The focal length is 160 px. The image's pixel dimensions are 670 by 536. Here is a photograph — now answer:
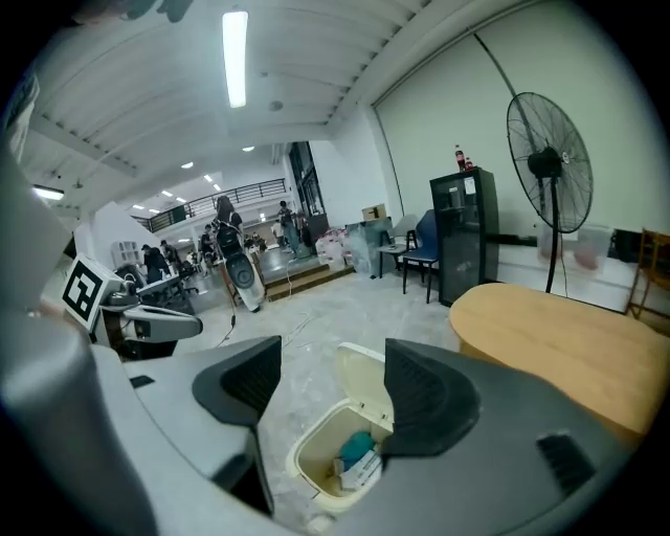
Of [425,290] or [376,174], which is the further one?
[376,174]

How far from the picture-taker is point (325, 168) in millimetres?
3458

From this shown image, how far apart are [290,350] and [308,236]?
254.9 cm

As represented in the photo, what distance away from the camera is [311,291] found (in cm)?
224.4

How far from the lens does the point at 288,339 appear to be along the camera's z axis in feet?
4.255

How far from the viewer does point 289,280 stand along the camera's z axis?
2.553 metres

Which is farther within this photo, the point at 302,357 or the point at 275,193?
the point at 275,193

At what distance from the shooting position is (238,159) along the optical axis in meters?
3.753

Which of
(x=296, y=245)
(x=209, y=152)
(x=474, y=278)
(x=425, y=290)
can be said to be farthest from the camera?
(x=296, y=245)

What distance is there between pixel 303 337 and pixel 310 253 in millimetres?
2346

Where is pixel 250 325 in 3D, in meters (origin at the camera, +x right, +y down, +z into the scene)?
(-0.948, 0.717, 1.657)

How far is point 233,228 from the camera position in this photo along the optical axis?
63.67 inches

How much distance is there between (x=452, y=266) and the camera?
1044 mm

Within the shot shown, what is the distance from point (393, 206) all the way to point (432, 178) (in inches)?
26.86

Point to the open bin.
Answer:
(306,463)

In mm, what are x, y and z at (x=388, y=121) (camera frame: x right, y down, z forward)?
(817, -2036, 1736)

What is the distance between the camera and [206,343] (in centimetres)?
136.5

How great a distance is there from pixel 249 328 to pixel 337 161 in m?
3.276
